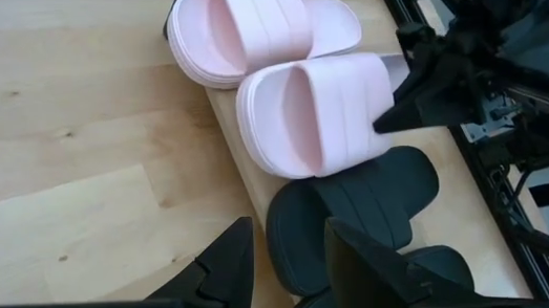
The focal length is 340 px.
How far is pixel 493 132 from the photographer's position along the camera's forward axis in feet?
2.034

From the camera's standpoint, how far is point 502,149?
57.7 cm

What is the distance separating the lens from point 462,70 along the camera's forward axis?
0.244m

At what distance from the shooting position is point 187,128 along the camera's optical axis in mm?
337

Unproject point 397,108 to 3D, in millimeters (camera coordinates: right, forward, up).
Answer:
(97, 275, 36)

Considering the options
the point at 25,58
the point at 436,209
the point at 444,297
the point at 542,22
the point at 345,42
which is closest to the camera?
the point at 444,297

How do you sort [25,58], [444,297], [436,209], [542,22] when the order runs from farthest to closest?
[436,209] → [25,58] → [542,22] → [444,297]

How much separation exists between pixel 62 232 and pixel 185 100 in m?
0.167

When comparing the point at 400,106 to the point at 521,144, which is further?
the point at 521,144

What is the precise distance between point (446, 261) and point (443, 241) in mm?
158

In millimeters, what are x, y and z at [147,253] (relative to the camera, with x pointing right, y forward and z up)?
(-106, 275, -83)

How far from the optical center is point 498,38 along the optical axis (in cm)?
24.0

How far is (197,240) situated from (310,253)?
0.102m

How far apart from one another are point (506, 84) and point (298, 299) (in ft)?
0.718

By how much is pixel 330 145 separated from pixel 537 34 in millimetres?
157

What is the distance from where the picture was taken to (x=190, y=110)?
347mm

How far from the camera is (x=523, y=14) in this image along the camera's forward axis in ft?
0.760

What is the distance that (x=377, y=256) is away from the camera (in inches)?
3.09

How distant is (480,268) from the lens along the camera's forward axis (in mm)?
523

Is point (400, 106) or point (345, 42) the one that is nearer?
point (400, 106)

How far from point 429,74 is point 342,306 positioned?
23.5cm

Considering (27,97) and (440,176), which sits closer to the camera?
(27,97)

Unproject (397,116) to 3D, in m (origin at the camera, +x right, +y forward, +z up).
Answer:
(0.096, 0.273, 0.029)
